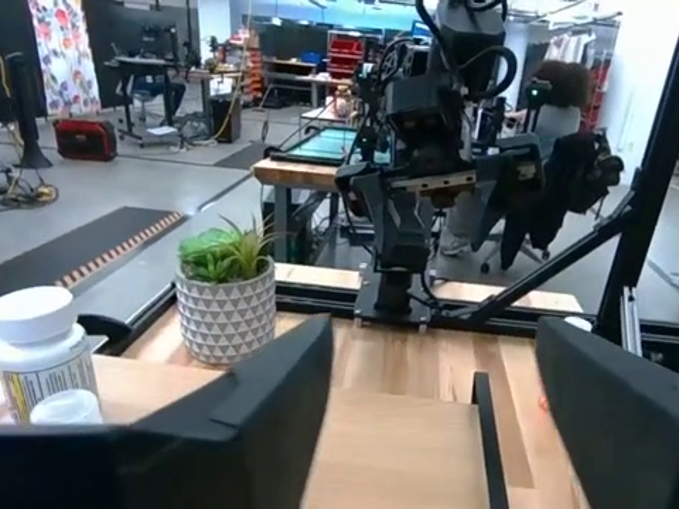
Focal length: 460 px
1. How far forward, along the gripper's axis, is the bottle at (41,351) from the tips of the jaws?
around 15.7 cm
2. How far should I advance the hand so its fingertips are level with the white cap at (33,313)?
around 16.1 cm
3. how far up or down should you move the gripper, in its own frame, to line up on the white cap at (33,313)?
down: 7.6 cm
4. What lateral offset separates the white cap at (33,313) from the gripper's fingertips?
left: 24.5 cm
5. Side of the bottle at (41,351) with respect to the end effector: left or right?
left
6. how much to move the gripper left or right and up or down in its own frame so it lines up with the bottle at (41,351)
left: 24.4 cm, down: 10.1 cm
